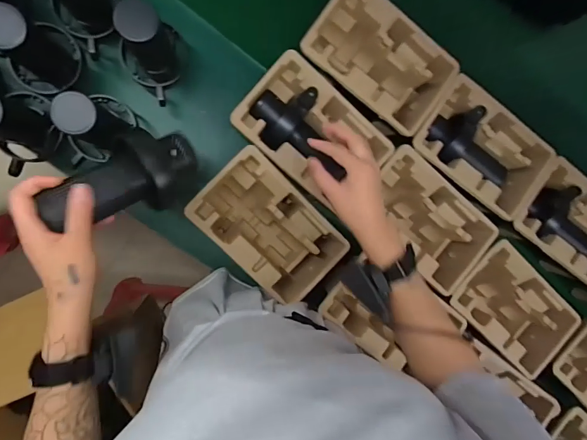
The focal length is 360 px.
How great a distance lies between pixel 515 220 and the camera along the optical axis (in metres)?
0.638

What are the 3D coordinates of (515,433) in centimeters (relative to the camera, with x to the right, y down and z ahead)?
(18.4, 17.9, 30.9)

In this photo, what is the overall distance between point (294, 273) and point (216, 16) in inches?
25.76

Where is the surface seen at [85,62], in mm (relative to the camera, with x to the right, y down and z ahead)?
(-319, -241, 540)

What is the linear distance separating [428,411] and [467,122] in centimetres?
50.1

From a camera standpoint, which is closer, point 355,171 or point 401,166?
point 355,171

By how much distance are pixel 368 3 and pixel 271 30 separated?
14.21 inches

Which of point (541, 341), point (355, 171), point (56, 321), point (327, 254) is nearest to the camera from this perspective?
point (56, 321)

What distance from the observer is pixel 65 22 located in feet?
1.690

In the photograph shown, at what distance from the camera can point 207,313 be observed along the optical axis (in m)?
0.501

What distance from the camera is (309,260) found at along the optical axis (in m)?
0.618

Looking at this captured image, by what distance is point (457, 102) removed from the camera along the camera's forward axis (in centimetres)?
61.9

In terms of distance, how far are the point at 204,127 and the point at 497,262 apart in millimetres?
569

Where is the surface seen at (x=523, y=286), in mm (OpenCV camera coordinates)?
(397, 116, 645)

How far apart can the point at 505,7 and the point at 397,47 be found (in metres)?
0.283

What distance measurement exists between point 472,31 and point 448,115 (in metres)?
0.273

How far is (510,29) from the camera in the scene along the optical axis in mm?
744

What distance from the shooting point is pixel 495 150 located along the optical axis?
2.149ft

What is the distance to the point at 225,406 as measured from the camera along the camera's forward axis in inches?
9.03

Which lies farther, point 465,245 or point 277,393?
point 465,245

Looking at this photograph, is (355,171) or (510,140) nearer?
(355,171)

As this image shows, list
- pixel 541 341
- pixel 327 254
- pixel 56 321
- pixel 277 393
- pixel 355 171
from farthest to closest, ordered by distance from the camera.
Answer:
pixel 541 341
pixel 327 254
pixel 355 171
pixel 56 321
pixel 277 393

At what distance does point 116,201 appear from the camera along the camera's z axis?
1.244ft
